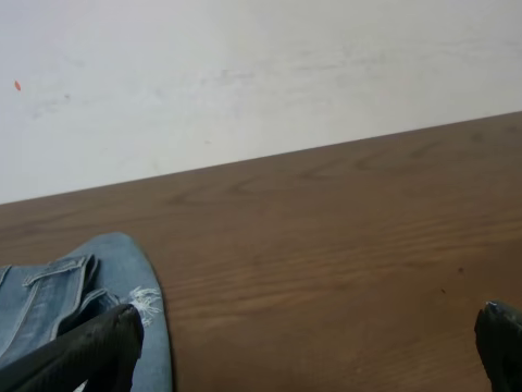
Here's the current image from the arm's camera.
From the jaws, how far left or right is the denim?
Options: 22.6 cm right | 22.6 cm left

22.6 cm left

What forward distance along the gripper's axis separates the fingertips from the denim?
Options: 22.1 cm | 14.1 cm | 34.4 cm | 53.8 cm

14.1 cm

